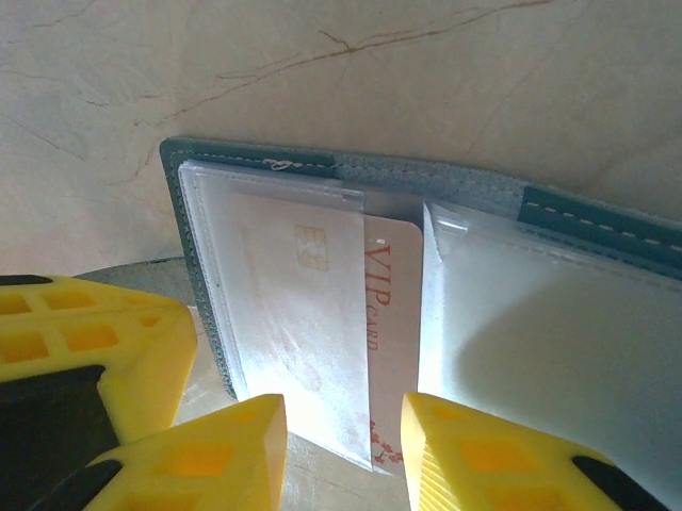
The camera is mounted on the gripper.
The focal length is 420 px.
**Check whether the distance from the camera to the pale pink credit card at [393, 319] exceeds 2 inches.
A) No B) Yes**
B

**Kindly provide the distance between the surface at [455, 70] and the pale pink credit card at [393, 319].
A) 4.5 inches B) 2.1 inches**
B

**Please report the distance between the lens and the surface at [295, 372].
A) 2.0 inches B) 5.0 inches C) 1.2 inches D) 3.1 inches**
B

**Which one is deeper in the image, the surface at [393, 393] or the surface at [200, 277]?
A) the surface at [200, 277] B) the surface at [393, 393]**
A

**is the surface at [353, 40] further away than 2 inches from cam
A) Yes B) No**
A

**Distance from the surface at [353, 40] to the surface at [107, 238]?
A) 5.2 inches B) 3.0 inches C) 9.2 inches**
A

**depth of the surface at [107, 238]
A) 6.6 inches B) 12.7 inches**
A

